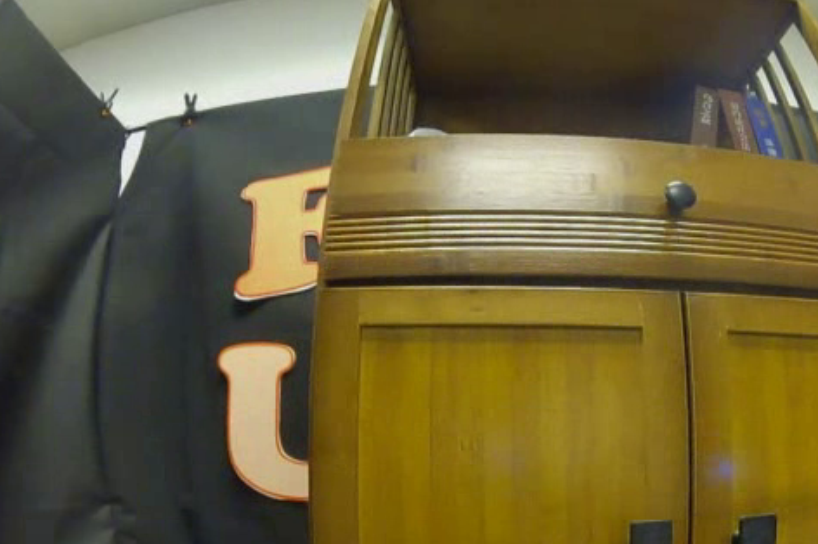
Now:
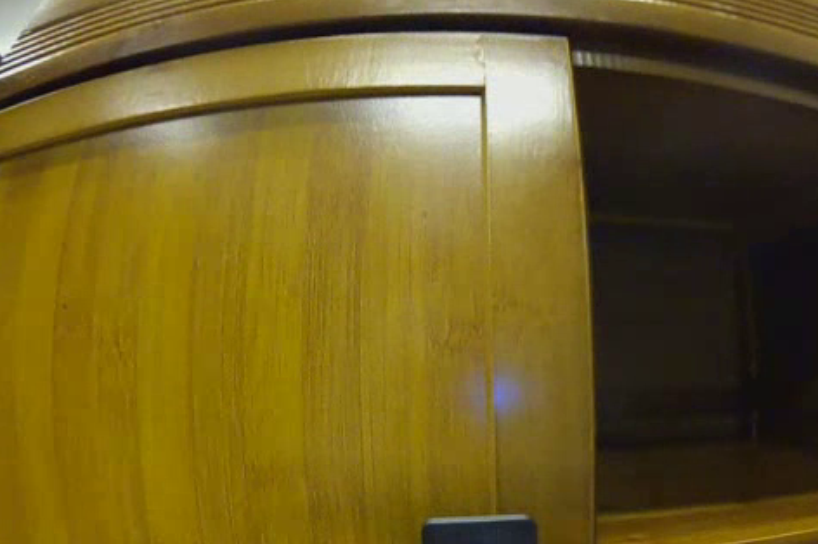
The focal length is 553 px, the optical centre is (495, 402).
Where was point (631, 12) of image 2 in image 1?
[709, 270]
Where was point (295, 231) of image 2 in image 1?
[561, 399]
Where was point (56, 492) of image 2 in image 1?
[424, 515]
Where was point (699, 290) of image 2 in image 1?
hidden
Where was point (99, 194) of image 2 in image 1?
[449, 365]
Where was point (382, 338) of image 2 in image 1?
[599, 448]
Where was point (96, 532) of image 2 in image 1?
[447, 534]
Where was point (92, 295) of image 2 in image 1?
[455, 420]
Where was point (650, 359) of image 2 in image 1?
hidden
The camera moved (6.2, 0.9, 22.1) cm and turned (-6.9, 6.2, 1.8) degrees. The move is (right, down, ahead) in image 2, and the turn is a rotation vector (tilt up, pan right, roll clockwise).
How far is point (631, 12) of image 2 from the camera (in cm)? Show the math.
Match in image 1: (709, 270)
Lens distortion: too large to triangulate
Depth by eye ~ 16.1 cm
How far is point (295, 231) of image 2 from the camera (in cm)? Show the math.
Match in image 1: (561, 399)
Lens distortion: too large to triangulate
Depth by eye ~ 14.8 cm
